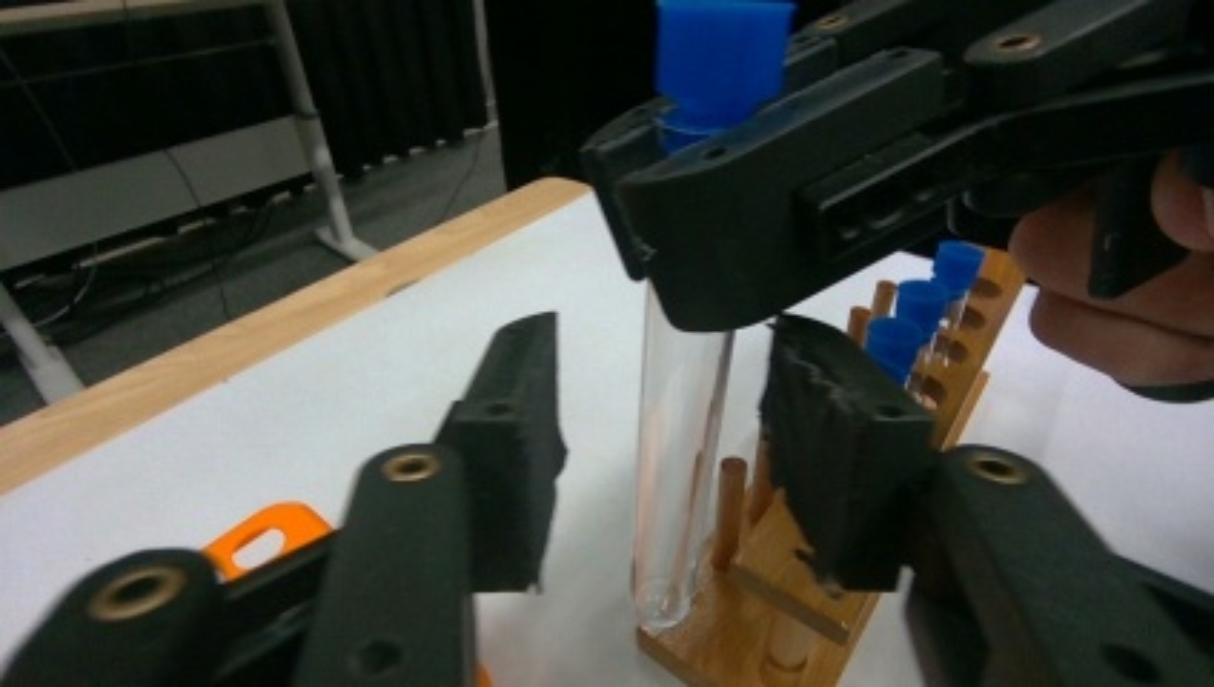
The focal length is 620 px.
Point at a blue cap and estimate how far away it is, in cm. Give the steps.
Location: (722, 35)
Edges: (657, 74), (780, 74)
Size in pixels = 780 - 657 = 123 px
Physical size ≈ 1.6 cm
Distance = focal length * physical size / size in pixels = 620 * 1.6 / 123 = 8.1 cm
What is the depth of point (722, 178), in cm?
7.1
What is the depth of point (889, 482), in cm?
7.2
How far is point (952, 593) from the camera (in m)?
0.065
